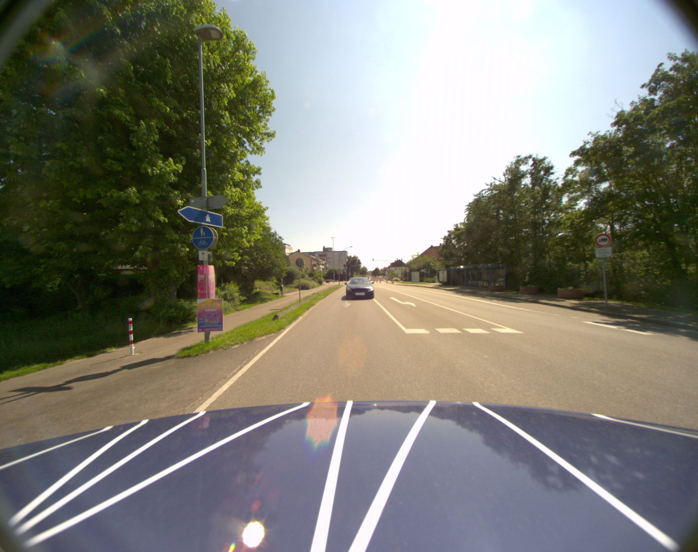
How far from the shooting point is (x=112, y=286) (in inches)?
708

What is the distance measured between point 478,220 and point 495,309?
1535cm

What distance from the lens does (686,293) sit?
11.2 meters

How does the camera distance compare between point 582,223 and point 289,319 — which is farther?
point 582,223

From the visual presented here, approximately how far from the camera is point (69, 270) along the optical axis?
29.2 ft

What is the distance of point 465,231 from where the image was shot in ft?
85.5

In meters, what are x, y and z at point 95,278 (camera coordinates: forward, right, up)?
(11.39, -11.86, 0.03)

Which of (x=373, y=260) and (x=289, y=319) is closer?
(x=289, y=319)

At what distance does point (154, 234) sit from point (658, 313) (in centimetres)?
1999

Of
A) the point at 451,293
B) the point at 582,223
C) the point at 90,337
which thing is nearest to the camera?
the point at 90,337

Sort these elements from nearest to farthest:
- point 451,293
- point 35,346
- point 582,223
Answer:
point 35,346
point 582,223
point 451,293

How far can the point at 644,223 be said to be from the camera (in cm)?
1082

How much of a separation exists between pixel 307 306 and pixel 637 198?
15.9m

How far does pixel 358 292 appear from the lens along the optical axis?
1691 cm

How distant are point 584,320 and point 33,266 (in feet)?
71.7

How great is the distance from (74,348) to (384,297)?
50.4 ft

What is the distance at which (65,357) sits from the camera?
685 centimetres

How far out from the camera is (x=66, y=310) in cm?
1241

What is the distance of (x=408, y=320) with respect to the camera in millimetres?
8782

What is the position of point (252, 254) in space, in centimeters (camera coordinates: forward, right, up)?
(1976, -788, 194)

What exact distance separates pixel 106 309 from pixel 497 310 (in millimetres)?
19164

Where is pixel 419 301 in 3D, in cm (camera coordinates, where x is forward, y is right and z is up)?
(1542, 436, -141)

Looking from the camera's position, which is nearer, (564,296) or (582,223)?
(582,223)
